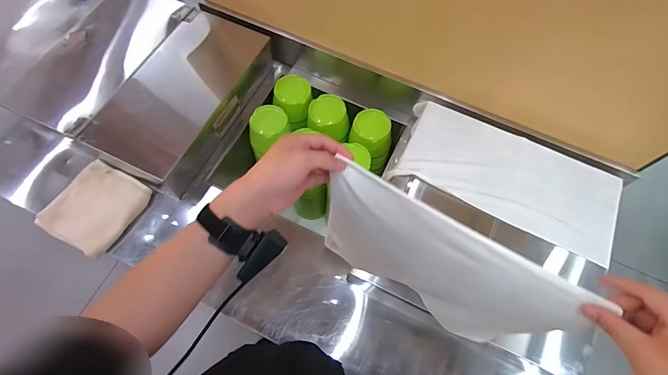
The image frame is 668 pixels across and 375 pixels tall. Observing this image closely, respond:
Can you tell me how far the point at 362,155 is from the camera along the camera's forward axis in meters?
0.861

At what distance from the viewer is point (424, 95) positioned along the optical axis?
93.6 cm

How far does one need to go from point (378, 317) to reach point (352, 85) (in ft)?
2.021

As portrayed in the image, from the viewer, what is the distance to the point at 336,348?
2.421 feet

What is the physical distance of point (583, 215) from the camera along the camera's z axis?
744mm

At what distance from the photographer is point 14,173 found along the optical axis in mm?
1001

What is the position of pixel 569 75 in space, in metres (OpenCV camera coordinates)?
(0.473, -0.225, 0.755)

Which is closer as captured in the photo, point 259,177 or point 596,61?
point 259,177

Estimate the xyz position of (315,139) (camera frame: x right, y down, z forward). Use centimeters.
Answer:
(-2.4, -6.2, 48.4)

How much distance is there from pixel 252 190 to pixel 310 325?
16.56 inches

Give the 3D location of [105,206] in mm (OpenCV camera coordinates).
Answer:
(-480, 41, 791)

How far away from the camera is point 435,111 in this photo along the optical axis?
2.793 feet

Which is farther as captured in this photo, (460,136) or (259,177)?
(460,136)

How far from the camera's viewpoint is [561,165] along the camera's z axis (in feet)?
2.664

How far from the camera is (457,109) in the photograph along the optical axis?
0.901m

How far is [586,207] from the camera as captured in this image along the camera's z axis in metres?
0.757

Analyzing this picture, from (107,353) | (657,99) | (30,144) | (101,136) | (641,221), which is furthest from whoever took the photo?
(641,221)

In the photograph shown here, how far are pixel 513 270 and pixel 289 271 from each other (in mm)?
458

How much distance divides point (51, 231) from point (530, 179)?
999mm

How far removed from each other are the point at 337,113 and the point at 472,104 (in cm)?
31.9

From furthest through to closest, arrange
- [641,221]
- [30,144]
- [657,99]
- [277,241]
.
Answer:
[641,221]
[30,144]
[657,99]
[277,241]

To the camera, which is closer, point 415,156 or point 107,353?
point 107,353

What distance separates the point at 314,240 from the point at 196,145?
0.332m
